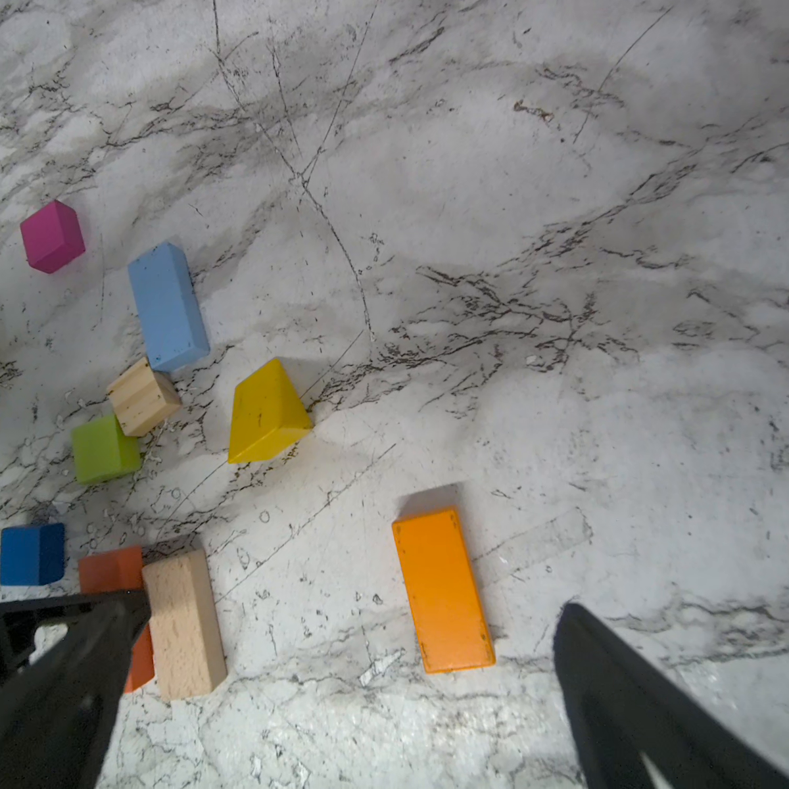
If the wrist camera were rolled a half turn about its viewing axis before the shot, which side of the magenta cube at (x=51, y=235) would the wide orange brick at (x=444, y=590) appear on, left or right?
left

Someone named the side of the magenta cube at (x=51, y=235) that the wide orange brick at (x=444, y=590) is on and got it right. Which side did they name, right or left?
right

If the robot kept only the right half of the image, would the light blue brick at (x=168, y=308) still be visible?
no

